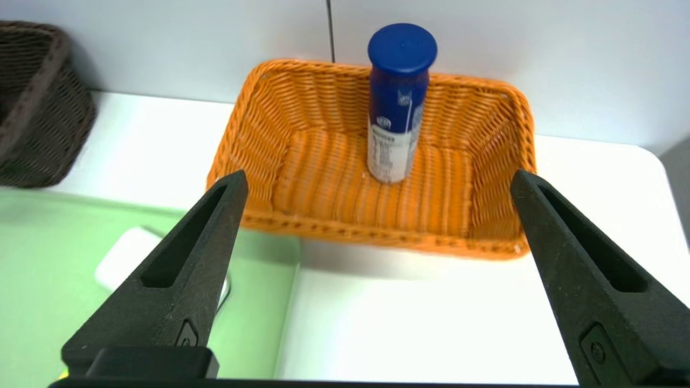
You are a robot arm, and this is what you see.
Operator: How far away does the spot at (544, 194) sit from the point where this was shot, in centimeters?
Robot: Approx. 10.5 centimeters.
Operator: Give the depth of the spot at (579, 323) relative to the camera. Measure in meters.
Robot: Approx. 0.080 meters.
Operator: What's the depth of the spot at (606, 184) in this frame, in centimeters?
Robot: Approx. 40.7 centimeters.
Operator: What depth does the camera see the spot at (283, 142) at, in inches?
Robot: Approx. 16.8 inches.
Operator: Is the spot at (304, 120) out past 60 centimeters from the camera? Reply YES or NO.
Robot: NO.
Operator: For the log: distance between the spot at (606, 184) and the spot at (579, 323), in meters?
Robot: Approx. 0.414 meters.
